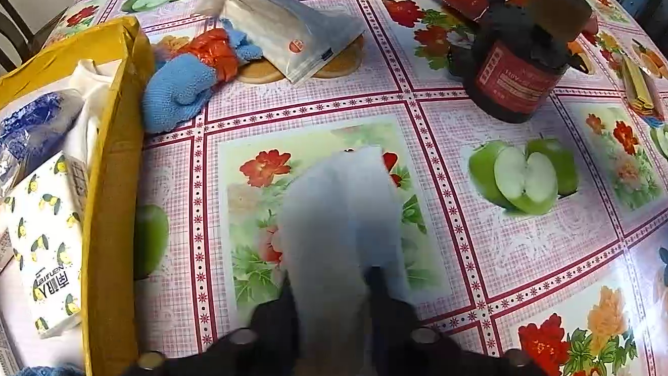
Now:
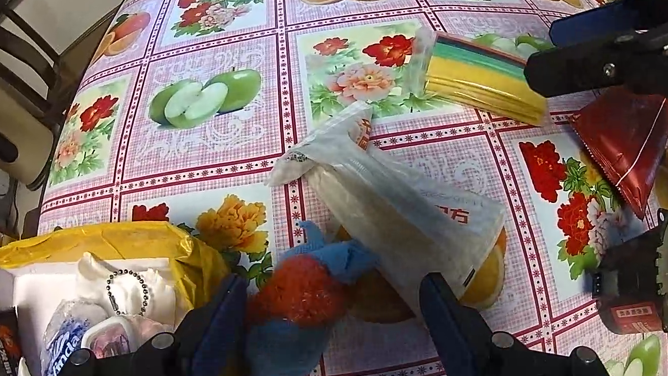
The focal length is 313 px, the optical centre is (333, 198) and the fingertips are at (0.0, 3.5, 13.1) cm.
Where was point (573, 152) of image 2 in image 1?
[434, 7]
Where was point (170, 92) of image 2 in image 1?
out of view
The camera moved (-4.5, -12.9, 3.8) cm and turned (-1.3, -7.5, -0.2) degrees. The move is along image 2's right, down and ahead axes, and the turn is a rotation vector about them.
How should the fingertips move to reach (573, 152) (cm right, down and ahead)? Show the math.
Match in image 1: (434, 7)
Lens distortion: too large to triangulate
Depth by eye ≈ 15.5 cm
Right of the camera ≈ 15.3 cm
Down from the camera ≈ -2.9 cm
From the fingertips = (right, down, depth) − fingertips = (15.3, -2.9, 15.5) − (0.0, 3.5, 13.1) = (15.3, -6.4, 2.4) cm
Between the fingers? no
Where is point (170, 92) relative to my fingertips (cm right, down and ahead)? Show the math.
Match in image 1: out of view, so can't triangulate
Depth by eye ≈ 19.8 cm
Right of the camera ≈ -12.0 cm
Down from the camera ≈ -7.7 cm
From the fingertips = (right, down, depth) − fingertips = (-12.0, -7.7, 19.8) − (0.0, 3.5, 13.1) = (-12.0, -11.2, 6.7) cm
Between the fingers? no
